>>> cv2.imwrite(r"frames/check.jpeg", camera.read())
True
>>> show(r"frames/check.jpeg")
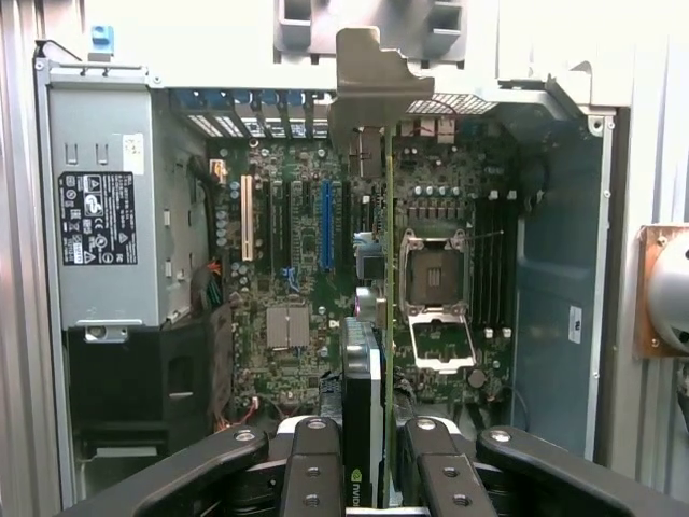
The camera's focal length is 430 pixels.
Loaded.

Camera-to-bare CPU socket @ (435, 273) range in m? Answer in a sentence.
The camera is separated from the bare CPU socket @ (435, 273) by 0.459 m.

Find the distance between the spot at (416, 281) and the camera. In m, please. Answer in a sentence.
The distance between the lens and the spot at (416, 281) is 0.458 m.

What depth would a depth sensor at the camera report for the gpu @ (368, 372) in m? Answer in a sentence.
From the lens, the gpu @ (368, 372) is about 0.119 m away.

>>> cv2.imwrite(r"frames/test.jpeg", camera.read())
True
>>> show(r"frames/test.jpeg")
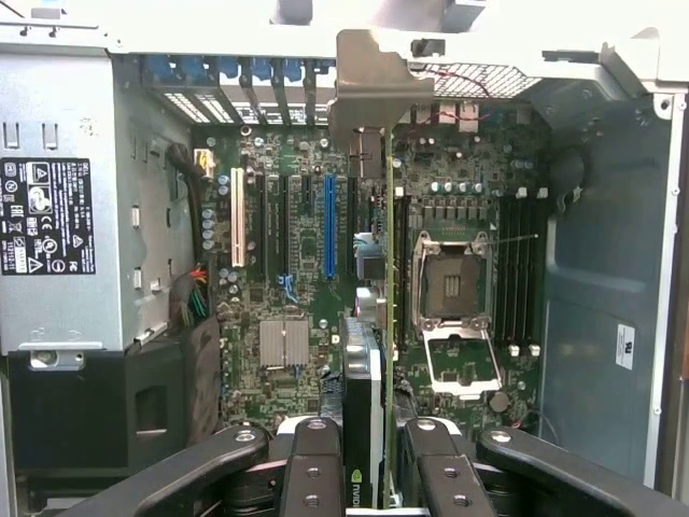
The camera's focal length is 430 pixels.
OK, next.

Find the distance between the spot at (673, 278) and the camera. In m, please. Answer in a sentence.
The camera sees the spot at (673, 278) at a depth of 0.258 m.

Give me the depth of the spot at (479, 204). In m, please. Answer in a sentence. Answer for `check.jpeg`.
The depth of the spot at (479, 204) is 0.456 m.

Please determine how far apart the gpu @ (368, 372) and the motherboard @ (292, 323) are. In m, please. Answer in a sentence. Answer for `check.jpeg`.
The distance from the gpu @ (368, 372) to the motherboard @ (292, 323) is 0.338 m.

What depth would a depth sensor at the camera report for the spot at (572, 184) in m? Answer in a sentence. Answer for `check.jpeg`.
In camera coordinates, the spot at (572, 184) has a depth of 0.360 m.

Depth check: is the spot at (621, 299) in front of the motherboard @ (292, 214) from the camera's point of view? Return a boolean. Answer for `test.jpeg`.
true

